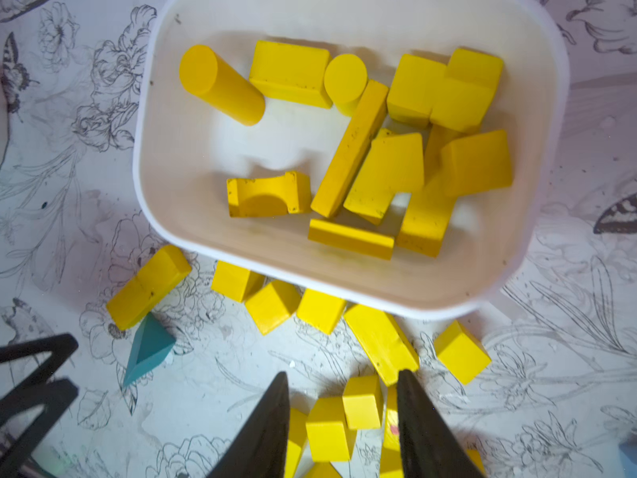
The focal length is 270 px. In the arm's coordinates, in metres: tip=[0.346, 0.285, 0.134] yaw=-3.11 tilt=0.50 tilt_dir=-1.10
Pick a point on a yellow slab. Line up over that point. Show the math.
Yellow slab: pixel (368, 115)
Where the gripper would land: (376, 304)
Offset right in the image ≈ -0.003 m
Offset up in the image ≈ 0.124 m
Image right, in the arm's axes = (cos(yaw), sin(yaw)) = (cos(-3.11), sin(-3.11)) = (-1.000, -0.032)
Image up, in the arm's axes = (-sin(yaw), cos(yaw)) = (0.032, -1.000)
Move = offset right × image right + offset up × image up = -0.003 × (-1.000, -0.032) + 0.124 × (0.032, -1.000) = (0.007, -0.124) m
Goal = tip + move = (0.346, 0.285) + (0.007, -0.124) = (0.353, 0.161) m
Length of the move = √(0.007² + (-0.124)²) = 0.124 m
Lined up before the move (within 0.02 m)? 0.124 ≥ 0.02, so no
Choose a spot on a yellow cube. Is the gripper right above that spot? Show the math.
Yellow cube: pixel (462, 354)
Where the gripper would land: (376, 304)
Offset right in the image ≈ 0.058 m
Offset up in the image ≈ -0.025 m
Image right, in the arm's axes = (cos(yaw), sin(yaw)) = (cos(-3.11), sin(-3.11)) = (-1.000, -0.032)
Image up, in the arm's axes = (-sin(yaw), cos(yaw)) = (0.032, -1.000)
Move = offset right × image right + offset up × image up = 0.058 × (-1.000, -0.032) + (-0.025) × (0.032, -1.000) = (-0.059, 0.023) m
Goal = tip + move = (0.346, 0.285) + (-0.059, 0.023) = (0.287, 0.308) m
Length of the move = √((-0.059)² + 0.023²) = 0.063 m
Lined up (within 0.02 m)? 0.063 ≥ 0.02, so no
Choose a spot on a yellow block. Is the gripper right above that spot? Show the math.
Yellow block: pixel (164, 271)
Where the gripper would land: (376, 304)
Offset right in the image ≈ -0.193 m
Offset up in the image ≈ 0.017 m
Image right, in the arm's axes = (cos(yaw), sin(yaw)) = (cos(-3.11), sin(-3.11)) = (-1.000, -0.032)
Image up, in the arm's axes = (-sin(yaw), cos(yaw)) = (0.032, -1.000)
Move = offset right × image right + offset up × image up = -0.193 × (-1.000, -0.032) + 0.017 × (0.032, -1.000) = (0.194, -0.011) m
Goal = tip + move = (0.346, 0.285) + (0.194, -0.011) = (0.540, 0.274) m
Length of the move = √(0.194² + (-0.011)²) = 0.194 m
Lined up (within 0.02 m)? 0.194 ≥ 0.02, so no
